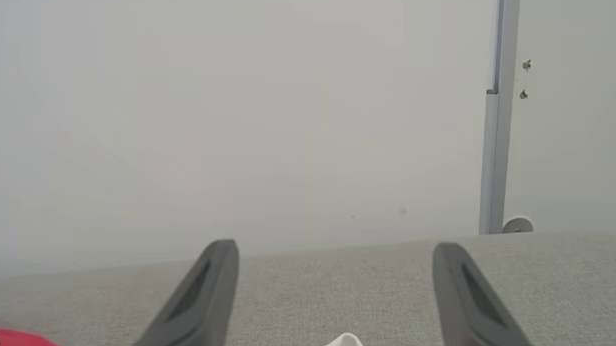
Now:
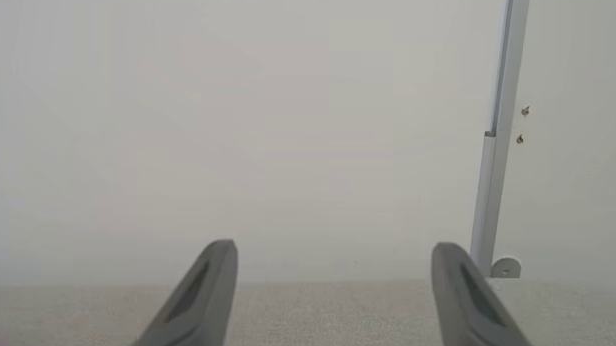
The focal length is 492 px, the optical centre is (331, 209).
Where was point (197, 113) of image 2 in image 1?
[194, 90]
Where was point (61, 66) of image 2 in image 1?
[54, 51]
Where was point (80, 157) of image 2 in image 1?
[81, 143]
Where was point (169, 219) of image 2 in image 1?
[174, 200]
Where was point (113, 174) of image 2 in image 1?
[115, 158]
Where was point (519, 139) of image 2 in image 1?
[522, 94]
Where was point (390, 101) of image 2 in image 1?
[388, 63]
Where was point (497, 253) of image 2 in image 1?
[508, 209]
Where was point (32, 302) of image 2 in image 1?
[43, 286]
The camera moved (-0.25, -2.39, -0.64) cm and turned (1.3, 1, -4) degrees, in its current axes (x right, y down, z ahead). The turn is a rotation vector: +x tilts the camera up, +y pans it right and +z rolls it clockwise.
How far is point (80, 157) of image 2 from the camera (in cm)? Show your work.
In image 1: (81, 143)
Lens distortion: small
Corrected for the turn = (81, 143) rotated by (-1.3, -1, 4) degrees = (76, 136)
Disparity in y = 136 - 157 = -21 px
Pixels from centre = 136 - 209 = -73 px
Depth = (focal length * move down - pixels from centre * move ahead) / disparity = (492 * (-2.39) - (-73) * (-0.64)) / (-21) = (-1175.88 - 46.72) / (-21) = -1222.6 / (-21) = 58.2 cm
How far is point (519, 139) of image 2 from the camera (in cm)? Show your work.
In image 1: (522, 94)
Lens distortion: small
Corrected for the turn = (522, 94) rotated by (-1.3, -1, 4) degrees = (518, 120)
Disparity in y = 120 - 139 = -19 px
Pixels from centre = 120 - 209 = -89 px
Depth = (focal length * move down - pixels from centre * move ahead) / disparity = (492 * (-2.39) - (-89) * (-0.64)) / (-19) = (-1175.88 - 56.96) / (-19) = -1232.84 / (-19) = 64.9 cm
